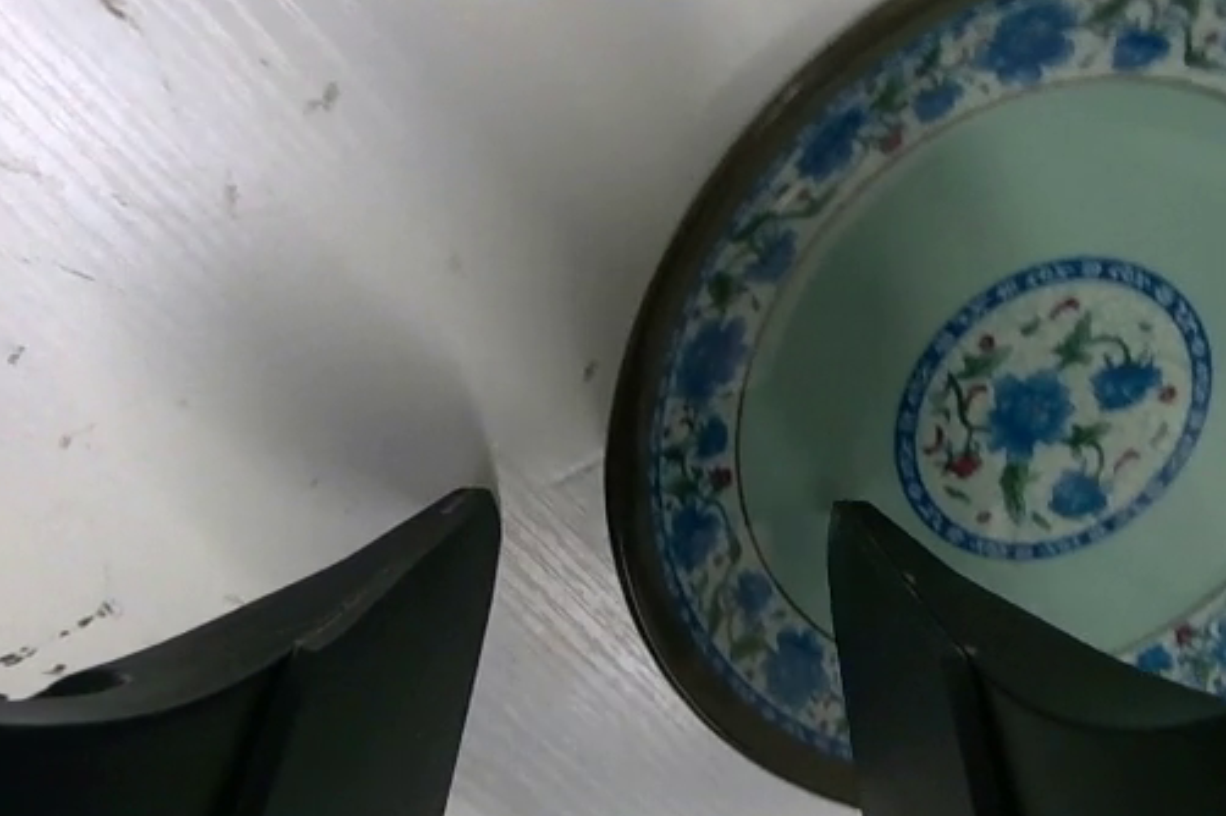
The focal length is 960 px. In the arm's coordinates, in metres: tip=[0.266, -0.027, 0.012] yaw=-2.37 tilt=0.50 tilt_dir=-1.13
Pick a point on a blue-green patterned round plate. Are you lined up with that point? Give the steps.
Blue-green patterned round plate: pixel (1080, 274)
Spot straight below the gripper: (654, 514)
Error right in the image ≈ 0.065 m
Error up in the image ≈ 0.036 m
Image right, in the arm's axes = (cos(yaw), sin(yaw)) = (cos(-2.37), sin(-2.37)) = (-0.717, -0.697)
Image up, in the arm's axes = (-sin(yaw), cos(yaw)) = (0.697, -0.717)
Move = error right × image right + error up × image up = 0.065 × (-0.717, -0.697) + 0.036 × (0.697, -0.717) = (-0.022, -0.071) m
New position = tip + move = (0.266, -0.027) + (-0.022, -0.071) = (0.244, -0.098) m
Distance to move = √((-0.022)² + (-0.071)²) = 0.074 m
Lined up (within 0.02 m)? 0.074 ≥ 0.02, so no
